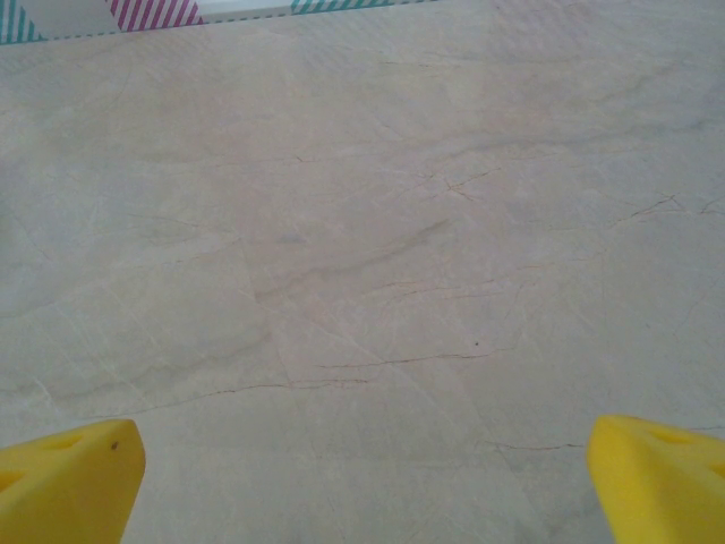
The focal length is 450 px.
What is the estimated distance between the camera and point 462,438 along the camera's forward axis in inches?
5.89

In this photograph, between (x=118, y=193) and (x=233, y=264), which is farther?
(x=118, y=193)

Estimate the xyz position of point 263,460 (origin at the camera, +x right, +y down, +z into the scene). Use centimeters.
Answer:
(-3.3, 6.5, 15.4)

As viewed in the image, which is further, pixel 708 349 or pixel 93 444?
pixel 708 349

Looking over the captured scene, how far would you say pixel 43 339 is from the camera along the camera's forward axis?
199 millimetres

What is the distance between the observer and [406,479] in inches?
5.67

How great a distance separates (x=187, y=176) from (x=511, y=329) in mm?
197

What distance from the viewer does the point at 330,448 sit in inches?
6.04

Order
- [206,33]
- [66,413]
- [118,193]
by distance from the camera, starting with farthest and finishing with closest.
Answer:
[206,33] > [118,193] > [66,413]

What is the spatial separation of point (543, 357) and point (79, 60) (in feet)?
1.42

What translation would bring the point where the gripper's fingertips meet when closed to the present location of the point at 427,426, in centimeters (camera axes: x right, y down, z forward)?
(2.3, 1.8, 6.1)

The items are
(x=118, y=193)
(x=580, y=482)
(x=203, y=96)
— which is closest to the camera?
(x=580, y=482)

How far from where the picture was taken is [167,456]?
0.16 metres

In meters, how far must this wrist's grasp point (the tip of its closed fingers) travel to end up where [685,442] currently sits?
0.06

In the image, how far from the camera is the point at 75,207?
0.26m

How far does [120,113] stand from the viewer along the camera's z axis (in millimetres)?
314

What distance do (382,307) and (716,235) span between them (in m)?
0.14

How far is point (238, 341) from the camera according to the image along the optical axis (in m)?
0.18

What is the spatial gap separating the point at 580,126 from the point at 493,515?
0.20 m

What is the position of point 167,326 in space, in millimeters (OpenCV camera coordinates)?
(-83, 23, 195)

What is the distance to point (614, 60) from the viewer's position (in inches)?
10.73

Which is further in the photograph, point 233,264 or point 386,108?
point 386,108

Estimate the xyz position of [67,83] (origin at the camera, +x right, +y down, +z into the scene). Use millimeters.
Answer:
(-234, -154, 356)

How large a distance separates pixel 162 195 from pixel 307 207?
0.290 feet

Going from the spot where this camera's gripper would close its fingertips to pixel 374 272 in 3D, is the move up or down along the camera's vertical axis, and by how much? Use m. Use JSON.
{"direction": "up", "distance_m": 0.035}

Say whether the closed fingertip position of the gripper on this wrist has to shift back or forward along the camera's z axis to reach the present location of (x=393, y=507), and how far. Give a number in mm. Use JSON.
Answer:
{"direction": "forward", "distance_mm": 47}

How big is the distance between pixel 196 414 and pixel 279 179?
13.1 cm
